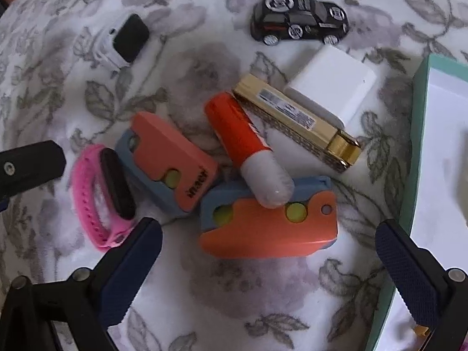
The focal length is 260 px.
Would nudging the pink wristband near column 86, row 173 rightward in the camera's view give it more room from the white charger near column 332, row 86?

no

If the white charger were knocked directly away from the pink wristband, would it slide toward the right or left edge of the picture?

right

